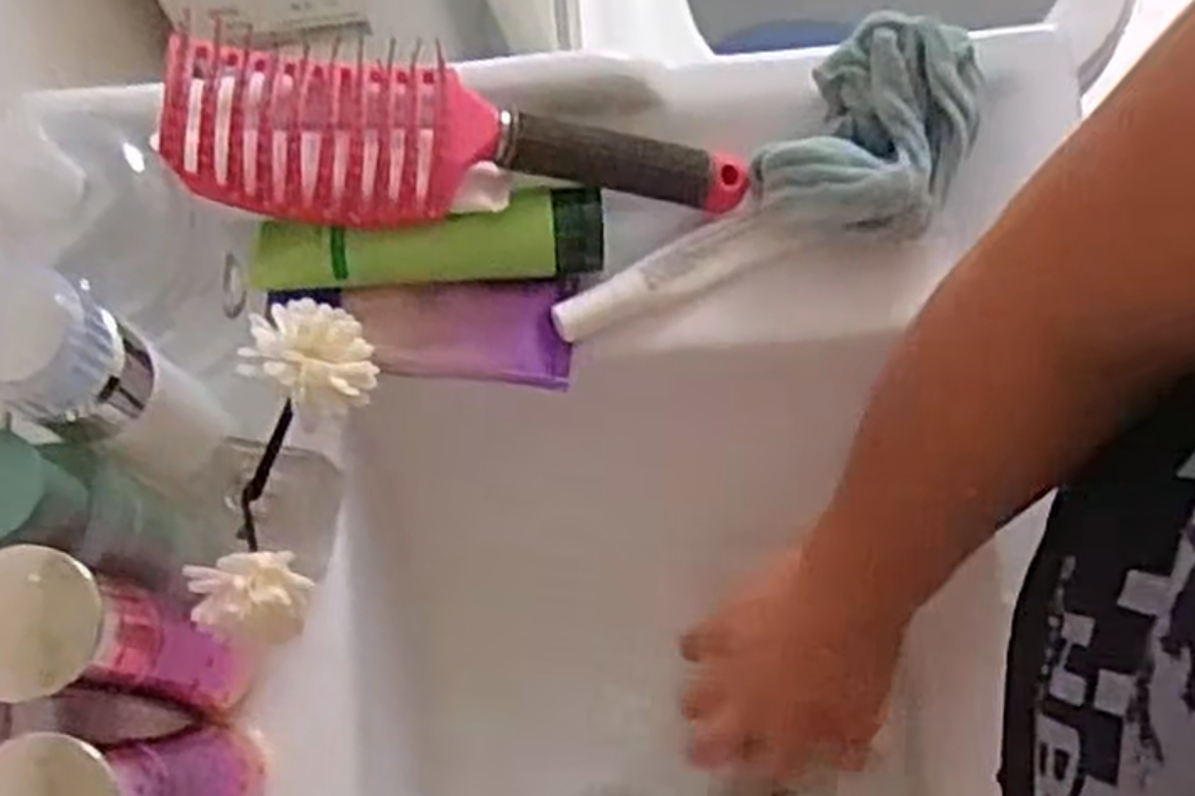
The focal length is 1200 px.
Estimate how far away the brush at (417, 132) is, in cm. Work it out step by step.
Edges: (157, 121), (751, 187)
Physical size parallel to the image plane ≈ 25.1 cm
Size in pixels = √((751 - 157)² + (187 - 121)²) = 598 px
Depth = focal length · physical size / size in pixels = 1200 · 25.1 / 598 = 50.4 cm
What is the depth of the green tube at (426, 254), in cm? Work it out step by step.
Edges: (249, 254), (605, 234)
Physical size parallel to the image plane ≈ 15.3 cm
Size in pixels = √((605 - 249)² + (254 - 234)²) = 357 px
Depth = focal length · physical size / size in pixels = 1200 · 15.3 / 357 = 51.4 cm
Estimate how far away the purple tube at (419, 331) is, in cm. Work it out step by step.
Edges: (269, 297), (562, 297)
Physical size parallel to the image plane ≈ 12.9 cm
Size in pixels = 562 - 269 = 293 px
Depth = focal length · physical size / size in pixels = 1200 · 12.9 / 293 = 52.8 cm
